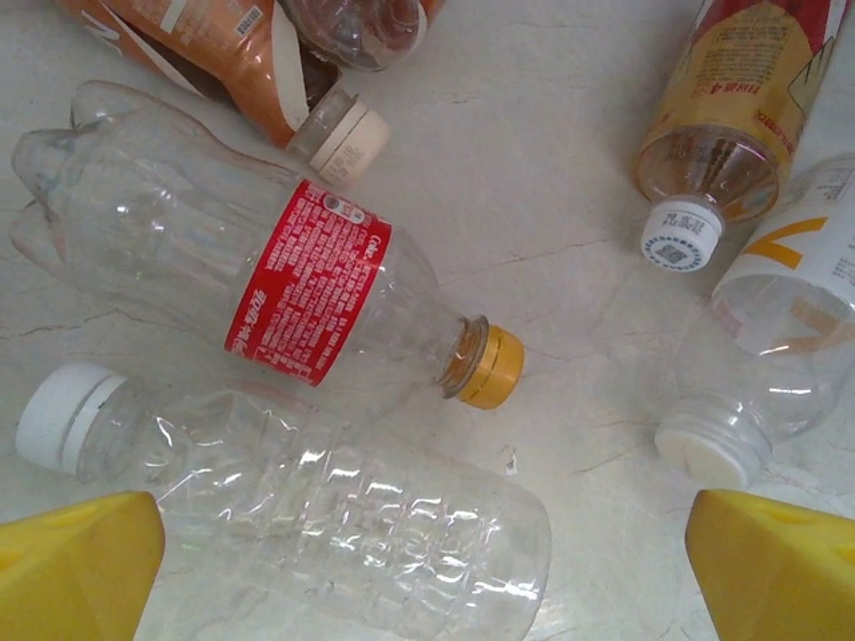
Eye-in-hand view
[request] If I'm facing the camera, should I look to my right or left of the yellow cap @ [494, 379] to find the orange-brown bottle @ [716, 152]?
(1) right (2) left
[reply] 2
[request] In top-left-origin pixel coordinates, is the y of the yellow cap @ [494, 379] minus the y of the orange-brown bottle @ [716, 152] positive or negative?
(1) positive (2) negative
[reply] 1
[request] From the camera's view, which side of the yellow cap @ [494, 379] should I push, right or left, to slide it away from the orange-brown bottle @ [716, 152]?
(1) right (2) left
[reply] 1
